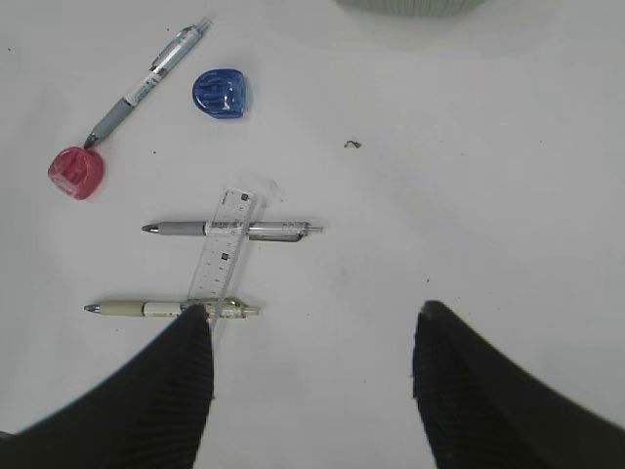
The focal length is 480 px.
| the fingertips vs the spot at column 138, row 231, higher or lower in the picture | lower |
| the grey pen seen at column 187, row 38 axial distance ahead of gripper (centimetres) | 32.2 |
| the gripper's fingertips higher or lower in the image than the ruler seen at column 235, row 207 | lower |
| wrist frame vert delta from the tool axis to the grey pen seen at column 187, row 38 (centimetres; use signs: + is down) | -4.2 |
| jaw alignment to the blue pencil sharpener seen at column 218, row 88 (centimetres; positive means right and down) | (-6.7, -0.8) |
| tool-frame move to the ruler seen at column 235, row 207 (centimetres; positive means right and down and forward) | (-5.5, 7.9, 25.3) |
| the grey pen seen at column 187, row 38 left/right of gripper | left |
